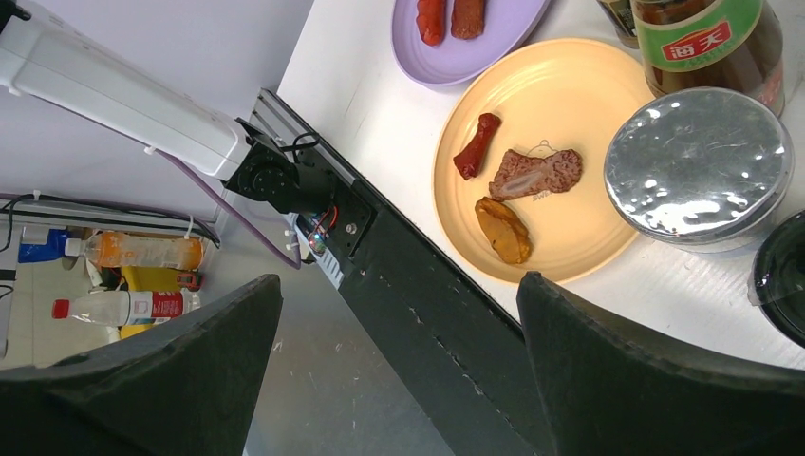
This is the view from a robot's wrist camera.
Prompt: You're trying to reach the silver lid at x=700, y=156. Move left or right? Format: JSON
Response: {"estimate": "right"}

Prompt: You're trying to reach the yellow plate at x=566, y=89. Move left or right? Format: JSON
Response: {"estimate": "right"}

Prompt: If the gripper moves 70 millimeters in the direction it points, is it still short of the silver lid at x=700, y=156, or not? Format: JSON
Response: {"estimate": false}

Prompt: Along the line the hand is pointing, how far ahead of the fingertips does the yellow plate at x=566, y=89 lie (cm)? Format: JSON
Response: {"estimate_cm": 22.1}

